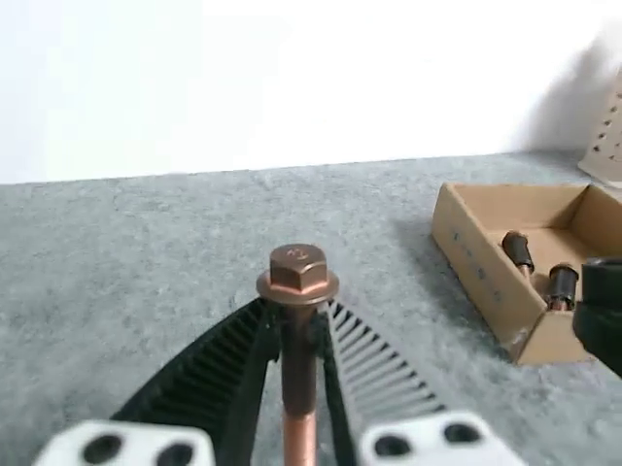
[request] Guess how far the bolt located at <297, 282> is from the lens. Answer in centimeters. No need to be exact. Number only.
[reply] 11
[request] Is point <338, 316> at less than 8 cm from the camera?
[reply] No
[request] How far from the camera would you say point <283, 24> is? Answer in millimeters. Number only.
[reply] 407
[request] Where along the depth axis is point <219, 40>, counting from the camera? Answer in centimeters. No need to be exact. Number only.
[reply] 40
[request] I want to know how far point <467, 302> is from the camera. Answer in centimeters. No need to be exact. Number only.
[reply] 32
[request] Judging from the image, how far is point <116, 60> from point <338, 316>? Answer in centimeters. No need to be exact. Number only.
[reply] 37
